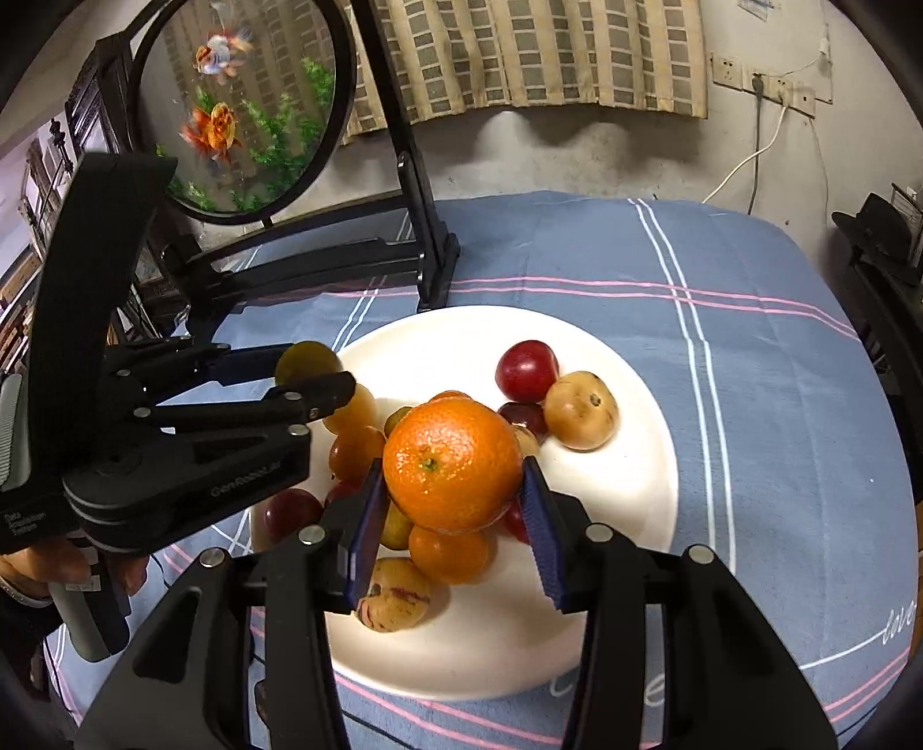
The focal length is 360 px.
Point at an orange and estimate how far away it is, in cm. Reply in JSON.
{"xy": [453, 462], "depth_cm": 9.7}
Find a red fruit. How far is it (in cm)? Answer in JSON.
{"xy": [526, 371], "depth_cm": 21.0}
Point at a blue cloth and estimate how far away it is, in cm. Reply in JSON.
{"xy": [754, 366], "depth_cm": 19.4}
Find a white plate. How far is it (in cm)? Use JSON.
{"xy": [495, 636], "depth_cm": 14.1}
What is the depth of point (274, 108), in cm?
21.7
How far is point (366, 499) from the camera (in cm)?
8.9
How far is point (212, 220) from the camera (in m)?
0.307
